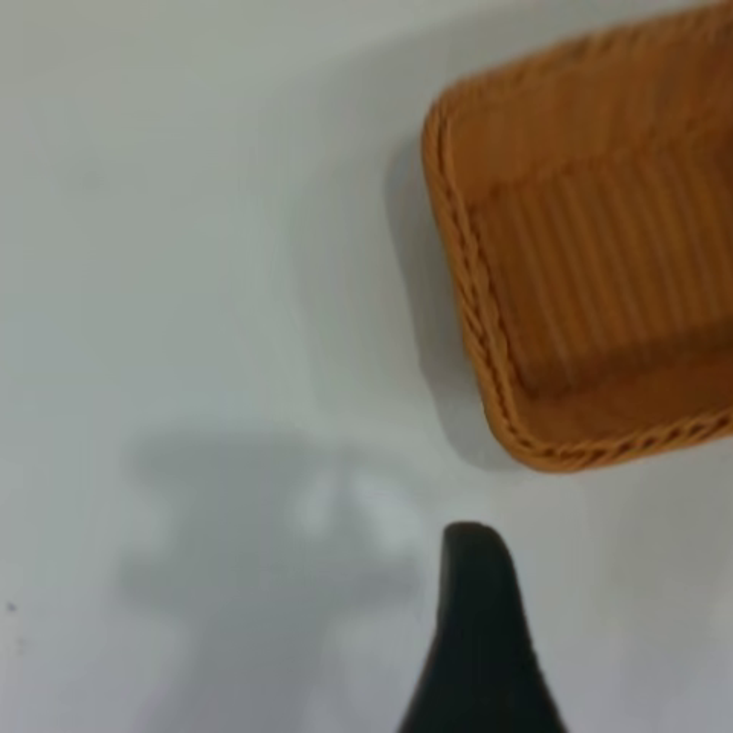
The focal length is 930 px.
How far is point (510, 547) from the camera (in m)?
0.537
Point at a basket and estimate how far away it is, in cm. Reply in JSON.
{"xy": [616, 174], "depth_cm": 54.6}
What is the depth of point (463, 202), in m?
0.502
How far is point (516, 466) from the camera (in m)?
0.542
